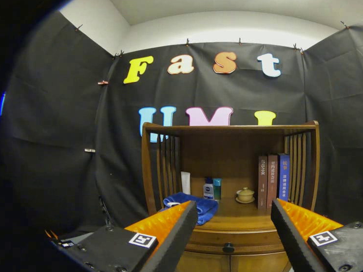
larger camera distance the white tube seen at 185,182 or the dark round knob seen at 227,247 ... The white tube
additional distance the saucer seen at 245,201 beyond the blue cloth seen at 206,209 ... 10.2 cm
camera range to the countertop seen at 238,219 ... 48.6 cm
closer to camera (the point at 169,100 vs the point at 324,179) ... The point at 324,179
